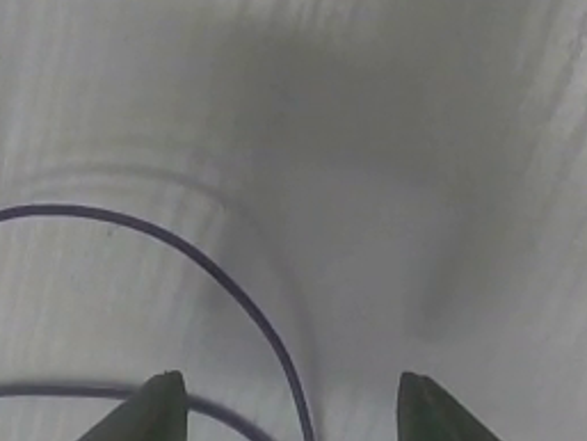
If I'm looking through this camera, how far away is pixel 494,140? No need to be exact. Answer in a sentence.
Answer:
It's about 145 mm away.
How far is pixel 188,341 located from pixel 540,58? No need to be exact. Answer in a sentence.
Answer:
I get 78 mm.
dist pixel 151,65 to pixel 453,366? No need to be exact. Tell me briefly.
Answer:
~73 mm
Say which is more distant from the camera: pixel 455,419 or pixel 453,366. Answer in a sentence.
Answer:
My answer is pixel 453,366.
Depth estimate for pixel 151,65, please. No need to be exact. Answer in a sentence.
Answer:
Its depth is about 149 mm.
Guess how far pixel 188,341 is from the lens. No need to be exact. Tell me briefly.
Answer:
Estimated at 163 mm.
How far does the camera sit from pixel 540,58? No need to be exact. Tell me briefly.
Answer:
Depth: 141 mm.
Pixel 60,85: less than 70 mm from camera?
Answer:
No.
